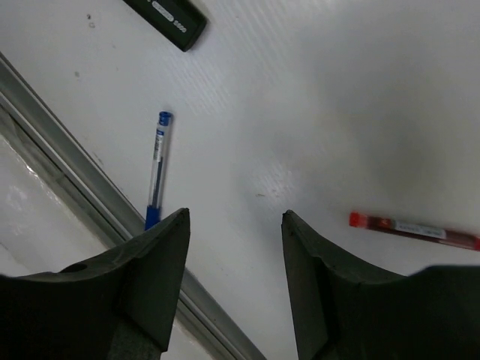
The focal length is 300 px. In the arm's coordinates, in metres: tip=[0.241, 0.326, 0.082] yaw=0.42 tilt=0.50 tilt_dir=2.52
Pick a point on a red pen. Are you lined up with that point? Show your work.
Red pen: pixel (439, 235)
Spot straight below the gripper: (264, 166)
Offset right in the picture ≈ 0.117 m
Offset up in the picture ≈ -0.033 m
Picture right, in the arm's axes = (cos(yaw), sin(yaw)) = (cos(0.42), sin(0.42)) = (0.913, 0.408)
Picture up, in the arm's axes = (-sin(yaw), cos(yaw)) = (-0.408, 0.913)
Move = offset right × picture right + offset up × picture up = 0.117 × (0.913, 0.408) + (-0.033) × (-0.408, 0.913) = (0.120, 0.018) m
New position = tip + move = (0.241, 0.326) + (0.120, 0.018) = (0.361, 0.344) m
Length of the move = √(0.120² + 0.018²) = 0.121 m
Lined up (within 0.02 m)? 0.121 ≥ 0.02, so no
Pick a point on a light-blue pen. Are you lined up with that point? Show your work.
Light-blue pen: pixel (154, 209)
Spot straight below the gripper: (264, 166)
Offset right in the picture ≈ -0.094 m
Offset up in the picture ≈ -0.049 m
Picture right, in the arm's axes = (cos(yaw), sin(yaw)) = (cos(0.42), sin(0.42)) = (0.913, 0.408)
Picture up, in the arm's axes = (-sin(yaw), cos(yaw)) = (-0.408, 0.913)
Move = offset right × picture right + offset up × picture up = -0.094 × (0.913, 0.408) + (-0.049) × (-0.408, 0.913) = (-0.066, -0.083) m
New position = tip + move = (0.241, 0.326) + (-0.066, -0.083) = (0.175, 0.243) m
Length of the move = √((-0.066)² + (-0.083)²) = 0.106 m
Lined up (within 0.02 m)? 0.106 ≥ 0.02, so no
